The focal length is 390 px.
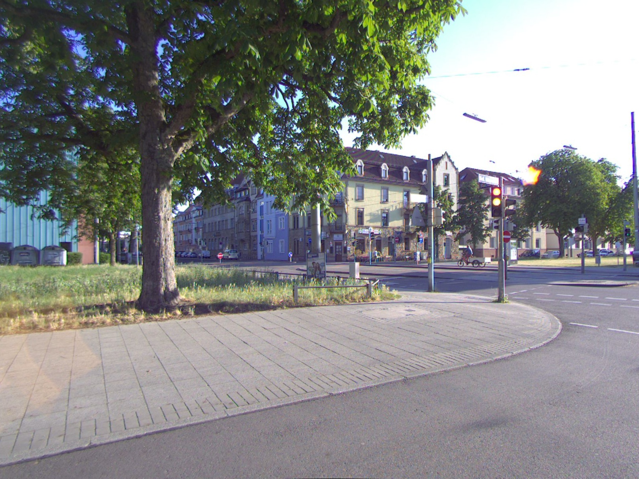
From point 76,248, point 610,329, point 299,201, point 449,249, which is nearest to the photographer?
point 610,329

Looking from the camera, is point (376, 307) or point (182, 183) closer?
point (376, 307)

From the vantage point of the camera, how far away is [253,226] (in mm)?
79154

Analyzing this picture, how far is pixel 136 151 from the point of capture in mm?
7796

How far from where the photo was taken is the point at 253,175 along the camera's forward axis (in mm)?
12798

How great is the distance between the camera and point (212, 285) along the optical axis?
40.7 ft

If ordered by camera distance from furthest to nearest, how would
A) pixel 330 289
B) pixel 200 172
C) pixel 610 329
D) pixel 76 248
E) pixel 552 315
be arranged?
pixel 76 248, pixel 330 289, pixel 200 172, pixel 552 315, pixel 610 329

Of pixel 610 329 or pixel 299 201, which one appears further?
pixel 299 201

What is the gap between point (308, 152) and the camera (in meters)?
11.0

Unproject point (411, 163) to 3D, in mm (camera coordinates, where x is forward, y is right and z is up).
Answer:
(64874, 15348, 12244)

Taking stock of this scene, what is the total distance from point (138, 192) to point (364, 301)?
5271mm

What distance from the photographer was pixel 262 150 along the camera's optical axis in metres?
12.4

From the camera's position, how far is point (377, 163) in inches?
2334

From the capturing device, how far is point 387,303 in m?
8.84

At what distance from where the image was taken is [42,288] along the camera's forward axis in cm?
1070

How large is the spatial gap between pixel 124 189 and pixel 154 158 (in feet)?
18.6

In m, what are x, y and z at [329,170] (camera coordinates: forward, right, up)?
(11.87, 0.31, 2.01)

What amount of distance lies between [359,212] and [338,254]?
658cm

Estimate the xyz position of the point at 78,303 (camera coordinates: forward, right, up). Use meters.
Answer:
(7.69, -4.58, -1.17)

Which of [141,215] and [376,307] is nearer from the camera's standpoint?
[141,215]

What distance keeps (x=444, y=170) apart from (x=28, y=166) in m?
61.8

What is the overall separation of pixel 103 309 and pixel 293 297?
373 centimetres

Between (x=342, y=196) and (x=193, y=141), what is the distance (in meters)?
47.4
